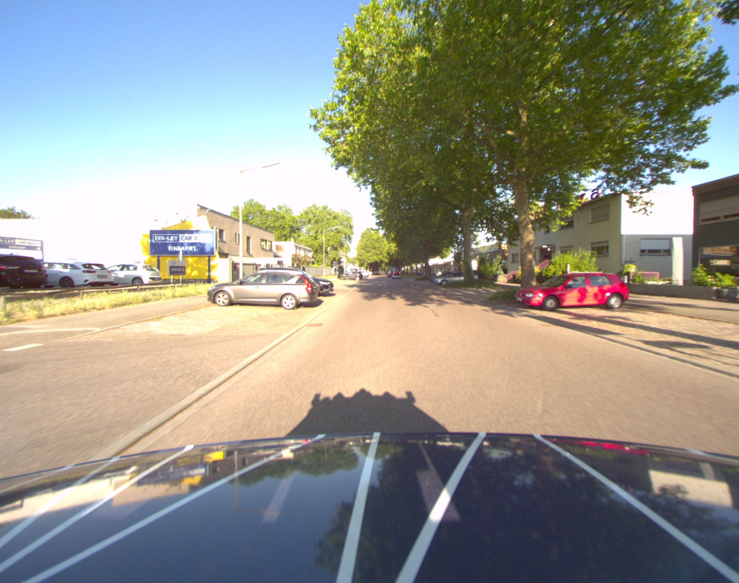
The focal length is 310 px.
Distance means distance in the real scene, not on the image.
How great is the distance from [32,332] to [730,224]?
30315 millimetres

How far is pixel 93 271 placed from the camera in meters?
16.3

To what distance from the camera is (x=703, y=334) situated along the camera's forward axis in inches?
291

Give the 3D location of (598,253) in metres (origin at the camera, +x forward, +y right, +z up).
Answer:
(28.09, 21.15, 3.58)

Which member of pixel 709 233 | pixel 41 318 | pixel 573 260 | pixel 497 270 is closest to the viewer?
pixel 41 318

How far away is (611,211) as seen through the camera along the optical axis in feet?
85.2

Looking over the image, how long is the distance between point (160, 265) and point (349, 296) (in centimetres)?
1947

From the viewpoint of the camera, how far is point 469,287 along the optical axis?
81.6 ft

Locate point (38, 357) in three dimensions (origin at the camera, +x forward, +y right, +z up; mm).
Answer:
(6107, -6220, -1237)

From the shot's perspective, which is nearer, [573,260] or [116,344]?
[116,344]

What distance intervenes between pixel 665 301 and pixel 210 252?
31031 mm

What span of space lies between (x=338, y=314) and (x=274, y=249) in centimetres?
5117

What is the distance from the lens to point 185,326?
933cm

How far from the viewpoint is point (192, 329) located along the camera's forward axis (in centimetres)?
897

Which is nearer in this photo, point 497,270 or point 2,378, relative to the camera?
point 2,378

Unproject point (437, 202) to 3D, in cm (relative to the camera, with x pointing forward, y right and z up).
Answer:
(3164, 707, 920)

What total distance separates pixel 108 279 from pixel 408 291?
17180 mm

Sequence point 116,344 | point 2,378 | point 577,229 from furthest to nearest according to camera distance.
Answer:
point 577,229 > point 116,344 > point 2,378

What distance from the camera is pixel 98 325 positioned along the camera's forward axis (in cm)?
895

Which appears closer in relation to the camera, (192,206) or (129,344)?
(129,344)

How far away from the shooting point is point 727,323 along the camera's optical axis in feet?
28.0

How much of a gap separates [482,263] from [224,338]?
42.2 metres

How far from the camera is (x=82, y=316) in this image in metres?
10.2
